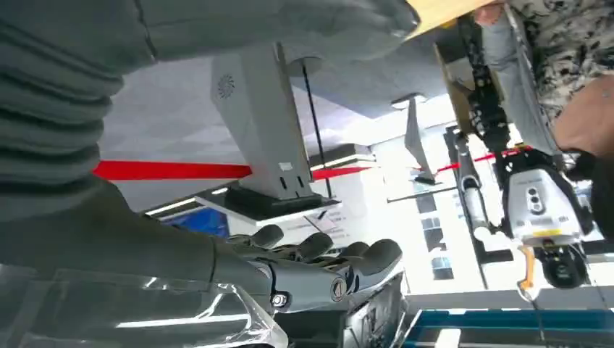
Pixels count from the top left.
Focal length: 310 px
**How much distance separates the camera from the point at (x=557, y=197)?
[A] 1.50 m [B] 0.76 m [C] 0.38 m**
A

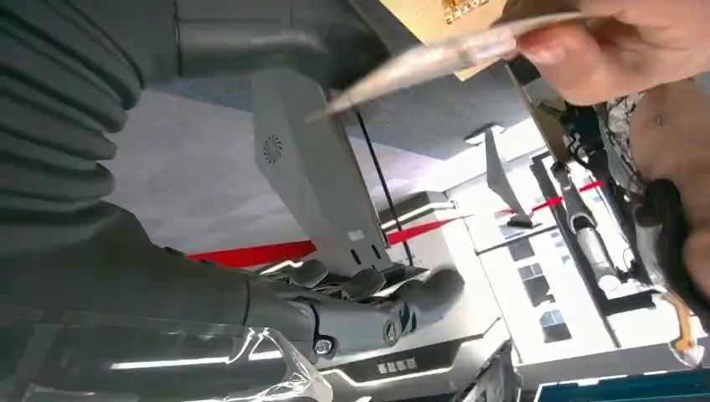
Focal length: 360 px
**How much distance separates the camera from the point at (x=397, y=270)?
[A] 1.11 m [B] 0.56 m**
A

